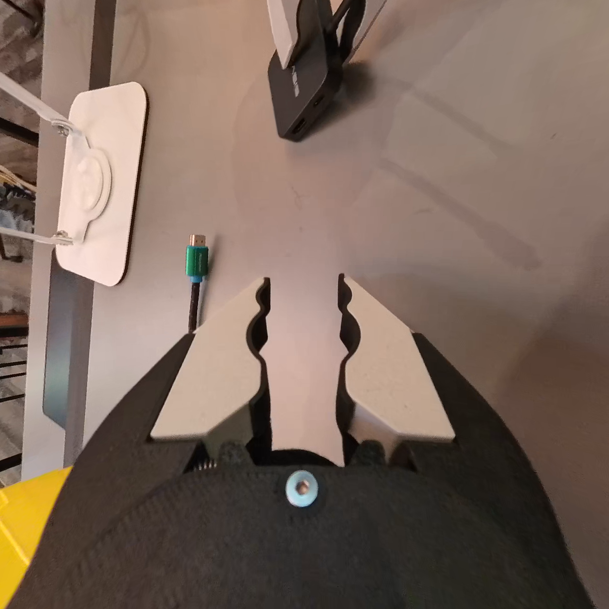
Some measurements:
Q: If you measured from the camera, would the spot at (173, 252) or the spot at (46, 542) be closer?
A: Going with the spot at (46, 542).
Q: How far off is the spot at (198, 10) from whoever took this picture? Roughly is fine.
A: Close to 25cm.
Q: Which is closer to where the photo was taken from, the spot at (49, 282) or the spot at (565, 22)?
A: Going with the spot at (565, 22).
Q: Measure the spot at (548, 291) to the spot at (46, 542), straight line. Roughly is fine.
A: Roughly 20cm in a straight line.
